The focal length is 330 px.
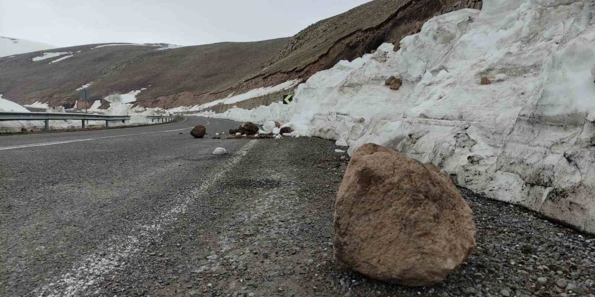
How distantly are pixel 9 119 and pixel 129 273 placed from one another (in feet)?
44.6

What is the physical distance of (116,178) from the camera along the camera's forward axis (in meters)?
4.09

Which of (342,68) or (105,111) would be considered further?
(105,111)

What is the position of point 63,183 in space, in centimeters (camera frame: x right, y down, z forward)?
(-267, 40, 376)

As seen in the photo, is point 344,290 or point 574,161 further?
point 574,161

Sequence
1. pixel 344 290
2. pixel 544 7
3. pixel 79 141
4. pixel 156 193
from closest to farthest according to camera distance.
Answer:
pixel 344 290, pixel 156 193, pixel 544 7, pixel 79 141

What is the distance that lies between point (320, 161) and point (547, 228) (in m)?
3.50

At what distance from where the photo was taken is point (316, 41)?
158 ft

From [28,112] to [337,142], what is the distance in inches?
484

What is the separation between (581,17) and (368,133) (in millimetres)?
3244

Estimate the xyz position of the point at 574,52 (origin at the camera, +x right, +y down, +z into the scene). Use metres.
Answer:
(2.68, -0.93, 3.19)

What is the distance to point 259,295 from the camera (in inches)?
66.0

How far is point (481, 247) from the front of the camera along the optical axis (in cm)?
220

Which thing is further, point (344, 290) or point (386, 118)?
point (386, 118)

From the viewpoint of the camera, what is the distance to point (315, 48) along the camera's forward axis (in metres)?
40.8

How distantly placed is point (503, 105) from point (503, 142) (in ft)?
2.82

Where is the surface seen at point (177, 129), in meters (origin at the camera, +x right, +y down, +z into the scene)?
(-5.53, -0.87, 15.24)

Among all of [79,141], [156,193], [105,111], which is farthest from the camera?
[105,111]

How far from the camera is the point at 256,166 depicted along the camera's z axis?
16.9ft

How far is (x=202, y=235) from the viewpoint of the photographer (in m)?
2.36

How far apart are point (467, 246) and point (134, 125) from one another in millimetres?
21737

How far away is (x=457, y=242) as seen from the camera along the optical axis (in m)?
1.77

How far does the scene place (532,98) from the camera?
3494 mm
